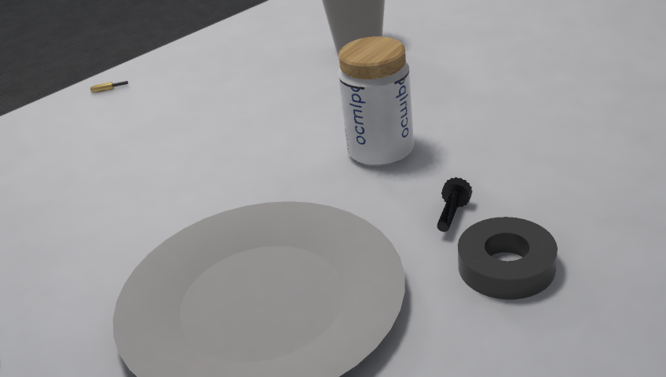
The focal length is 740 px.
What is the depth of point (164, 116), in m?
0.806
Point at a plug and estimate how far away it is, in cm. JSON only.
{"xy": [106, 86], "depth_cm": 87.2}
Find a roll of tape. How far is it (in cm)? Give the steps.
Location: (507, 273)
Edge pixels: (458, 258), (556, 258)
Size in pixels = 556 - 458 = 98 px
Real size ≈ 6.8 cm
Depth = focal length × real size / size in pixels = 740 × 6.8 / 98 = 51.3 cm
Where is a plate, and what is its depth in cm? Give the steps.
Location: (261, 295)
Edge pixels: (122, 289), (404, 289)
Size in pixels = 404 - 122 = 282 px
Real size ≈ 21.1 cm
Depth = focal length × real size / size in pixels = 740 × 21.1 / 282 = 55.4 cm
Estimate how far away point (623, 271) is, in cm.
53.0
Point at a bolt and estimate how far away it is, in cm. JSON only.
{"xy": [453, 199], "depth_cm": 59.5}
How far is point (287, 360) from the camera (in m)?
0.488
